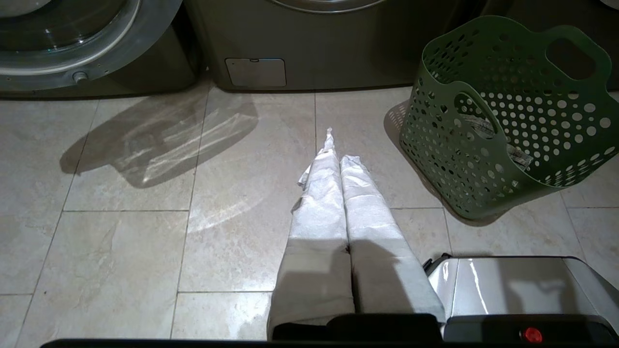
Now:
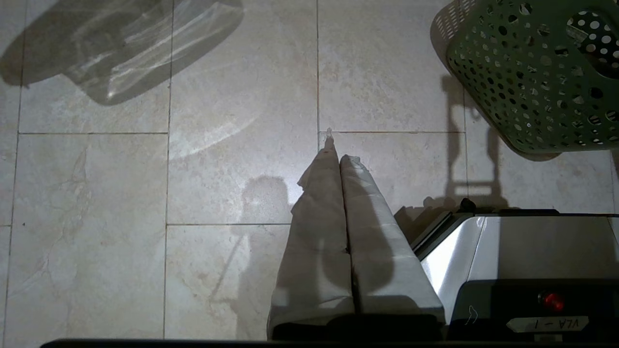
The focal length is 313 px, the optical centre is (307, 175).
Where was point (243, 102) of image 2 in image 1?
[254, 185]
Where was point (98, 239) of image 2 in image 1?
[111, 307]
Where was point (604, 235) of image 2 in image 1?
[564, 274]
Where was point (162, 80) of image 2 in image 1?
[189, 168]
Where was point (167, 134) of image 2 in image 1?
[188, 211]
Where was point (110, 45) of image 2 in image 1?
[151, 143]
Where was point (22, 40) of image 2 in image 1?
[85, 141]
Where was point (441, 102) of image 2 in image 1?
[419, 184]
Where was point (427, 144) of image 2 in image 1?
[412, 218]
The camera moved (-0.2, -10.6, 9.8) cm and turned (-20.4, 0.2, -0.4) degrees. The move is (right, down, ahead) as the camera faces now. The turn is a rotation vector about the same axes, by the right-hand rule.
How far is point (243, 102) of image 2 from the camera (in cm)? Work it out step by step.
Same point in image 1: (254, 185)
Lens distortion: small
Corrected for the turn = (254, 185) rotated by (20.4, -0.2, 0.4) degrees = (250, 69)
Disparity in y = 69 − 102 = -33 px
Pixels from centre = 69 − 175 = -106 px
Depth = (focal length × move down − pixels from centre × move ahead) ÷ disparity = (313 × (-10.6) − (-106) × 9.8) ÷ (-33) = (-3317.8 − (-1038.8)) ÷ (-33) = -2279 ÷ (-33) = 69.1 cm
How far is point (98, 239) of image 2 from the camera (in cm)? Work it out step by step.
Same point in image 1: (111, 307)
Lens distortion: small
Corrected for the turn = (111, 307) rotated by (20.4, -0.2, 0.4) degrees = (124, 187)
Disparity in y = 187 − 239 = -52 px
Pixels from centre = 187 − 175 = 12 px
Depth = (focal length × move down − pixels from centre × move ahead) ÷ disparity = (313 × (-10.6) − 12 × 9.8) ÷ (-52) = (-3317.8 − 117.6) ÷ (-52) = -3435.4 ÷ (-52) = 66.1 cm
